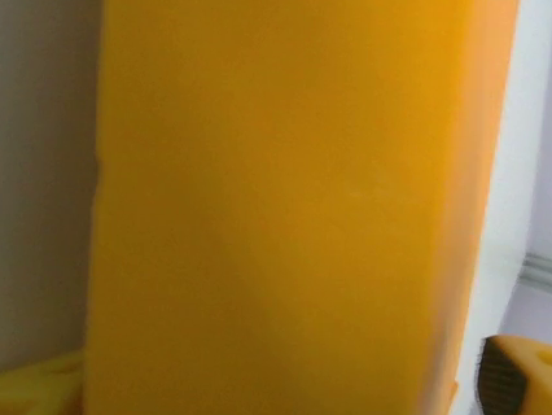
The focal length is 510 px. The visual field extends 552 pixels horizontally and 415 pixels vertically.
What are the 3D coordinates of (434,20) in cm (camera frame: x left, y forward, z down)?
(-1.7, 5.1, -2.0)

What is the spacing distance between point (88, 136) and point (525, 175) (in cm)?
52.4

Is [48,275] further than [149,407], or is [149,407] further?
[48,275]

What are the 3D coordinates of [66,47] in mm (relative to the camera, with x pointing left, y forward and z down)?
(33, 80, -25)

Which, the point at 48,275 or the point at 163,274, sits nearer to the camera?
the point at 163,274

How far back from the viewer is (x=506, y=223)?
0.483 m

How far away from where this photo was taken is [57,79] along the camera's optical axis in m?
0.080

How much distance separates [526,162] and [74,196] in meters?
0.516

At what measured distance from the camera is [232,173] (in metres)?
0.058

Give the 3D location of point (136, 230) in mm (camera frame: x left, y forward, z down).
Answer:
(16, 61, 3)

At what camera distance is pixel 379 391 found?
0.062 meters

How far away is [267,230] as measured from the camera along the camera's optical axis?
59mm

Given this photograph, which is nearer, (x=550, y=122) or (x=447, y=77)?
(x=447, y=77)

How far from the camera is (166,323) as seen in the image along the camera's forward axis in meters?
0.064

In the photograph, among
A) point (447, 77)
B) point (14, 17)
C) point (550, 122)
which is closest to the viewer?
point (447, 77)

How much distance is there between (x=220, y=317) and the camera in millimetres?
63

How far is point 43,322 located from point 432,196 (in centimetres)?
7.0

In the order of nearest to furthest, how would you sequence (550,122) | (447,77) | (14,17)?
(447,77) → (14,17) → (550,122)

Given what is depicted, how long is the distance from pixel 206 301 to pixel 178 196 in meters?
0.013

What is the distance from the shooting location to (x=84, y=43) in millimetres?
82

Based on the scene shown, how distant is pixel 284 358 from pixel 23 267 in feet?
0.157

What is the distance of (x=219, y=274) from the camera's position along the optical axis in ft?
0.201
